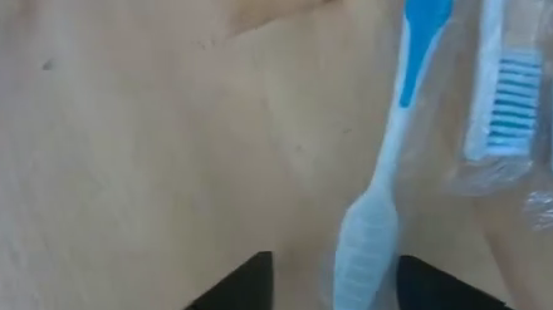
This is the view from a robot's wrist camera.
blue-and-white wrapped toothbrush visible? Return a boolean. true
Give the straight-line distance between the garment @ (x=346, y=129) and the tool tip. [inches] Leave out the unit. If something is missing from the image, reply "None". None
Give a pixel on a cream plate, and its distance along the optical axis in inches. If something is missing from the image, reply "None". None
